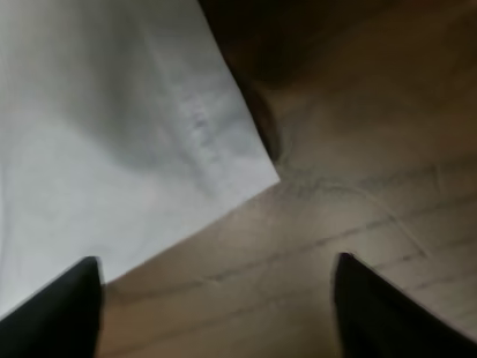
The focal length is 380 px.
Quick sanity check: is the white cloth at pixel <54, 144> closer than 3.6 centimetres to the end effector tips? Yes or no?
no

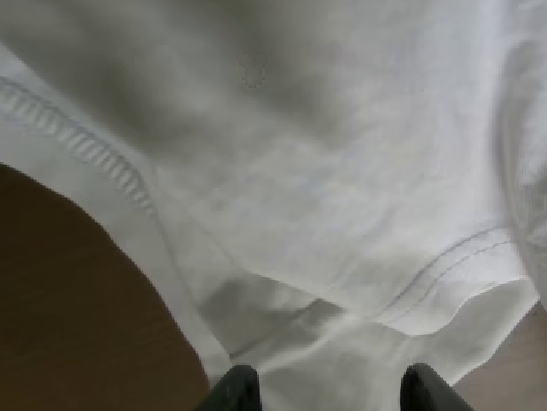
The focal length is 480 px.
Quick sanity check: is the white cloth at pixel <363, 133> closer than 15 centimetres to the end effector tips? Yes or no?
yes

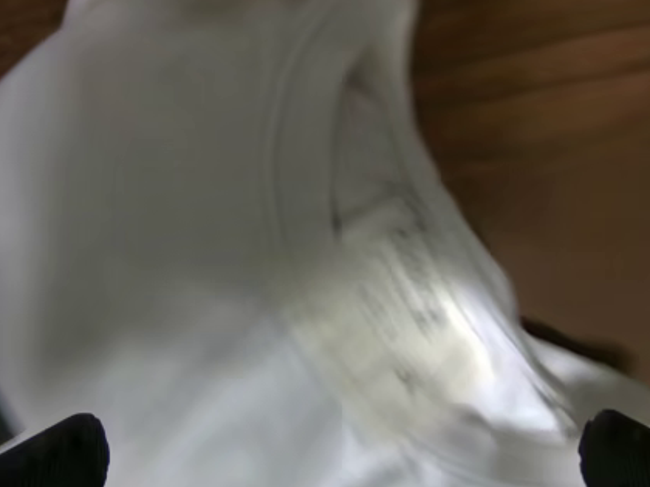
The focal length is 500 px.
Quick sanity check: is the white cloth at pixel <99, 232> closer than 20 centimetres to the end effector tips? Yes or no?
yes

